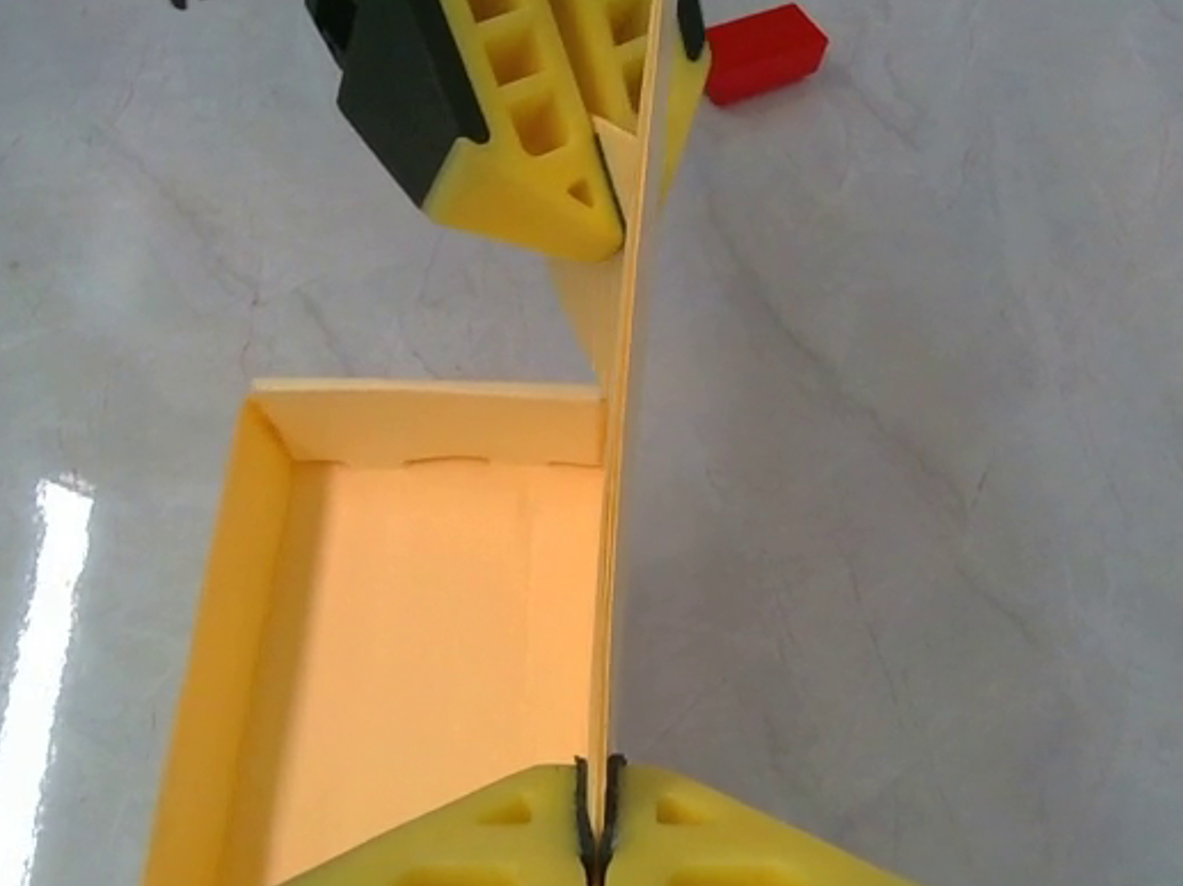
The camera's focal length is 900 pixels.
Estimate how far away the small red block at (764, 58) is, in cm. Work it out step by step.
Physical size ≈ 3.6 cm
Edge pixels: (751, 17), (774, 89)
Apparent size = sqrt((774 - 751)^2 + (89 - 17)^2) = 76 px
Depth = focal length * physical size / apparent size = 900 * 3.6 / 76 = 42.6 cm
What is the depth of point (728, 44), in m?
0.438
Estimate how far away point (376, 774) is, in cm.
25.7
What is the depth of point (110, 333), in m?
0.358
